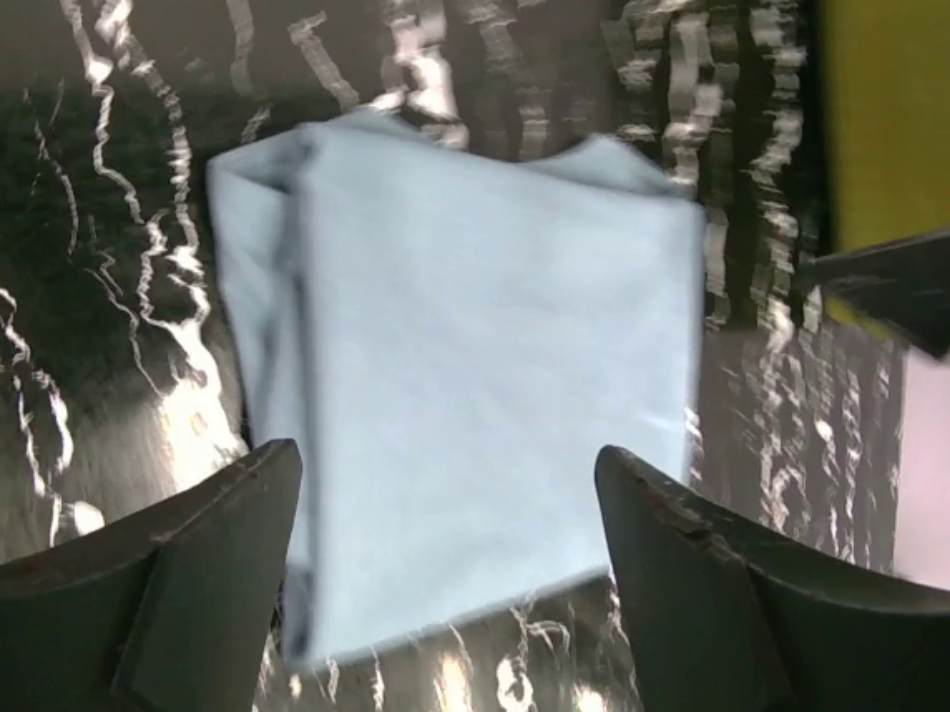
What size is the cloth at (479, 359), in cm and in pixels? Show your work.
Physical size ≈ 22.5 cm
Endpoints: (442, 148), (521, 596)
Apparent size = √((521 - 442)² + (596 - 148)²) = 455 px
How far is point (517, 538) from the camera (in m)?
0.330
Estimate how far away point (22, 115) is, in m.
0.213
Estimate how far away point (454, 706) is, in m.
0.364
